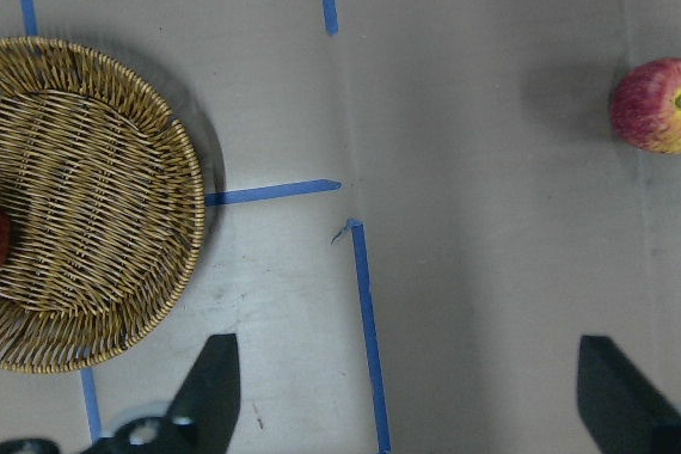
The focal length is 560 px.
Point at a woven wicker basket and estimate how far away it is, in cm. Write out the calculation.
Location: (75, 145)
Endpoints: (84, 48), (84, 366)
Size in the image = 366 - 48 = 318 px
Physical size: about 23.7 cm
Depth = focal length * physical size / size in the image = 560 * 23.7 / 318 = 41.7 cm
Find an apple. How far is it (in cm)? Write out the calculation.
Location: (667, 99)
Endpoints: (665, 59), (665, 153)
Size in the image = 153 - 59 = 94 px
Physical size: about 6.9 cm
Depth = focal length * physical size / size in the image = 560 * 6.9 / 94 = 41.1 cm
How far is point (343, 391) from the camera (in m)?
0.469
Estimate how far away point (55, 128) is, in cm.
43.8
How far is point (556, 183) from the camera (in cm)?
46.0
